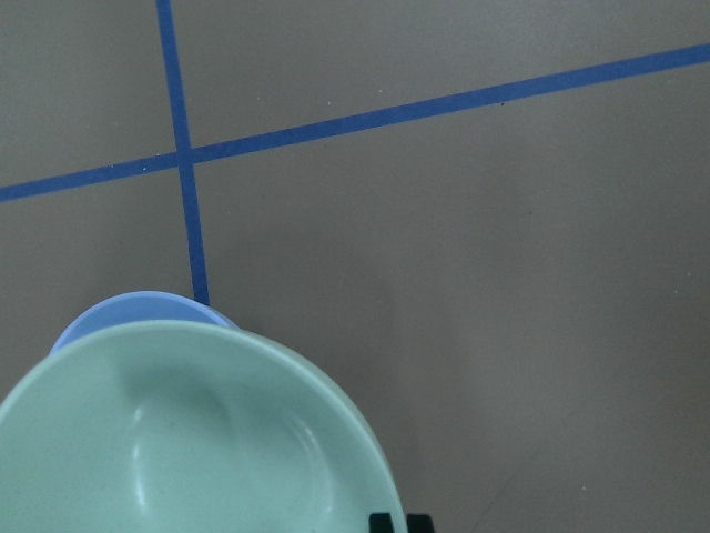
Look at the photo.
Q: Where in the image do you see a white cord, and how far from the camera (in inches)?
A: No white cord visible
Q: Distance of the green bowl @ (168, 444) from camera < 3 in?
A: No
